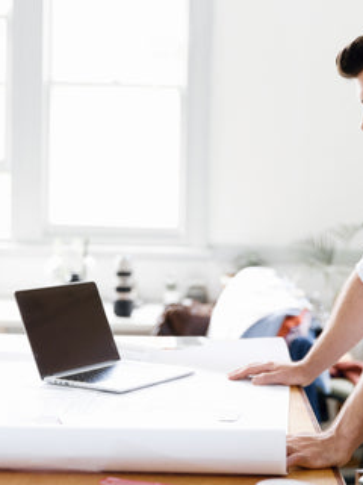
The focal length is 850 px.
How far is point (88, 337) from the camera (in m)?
1.731
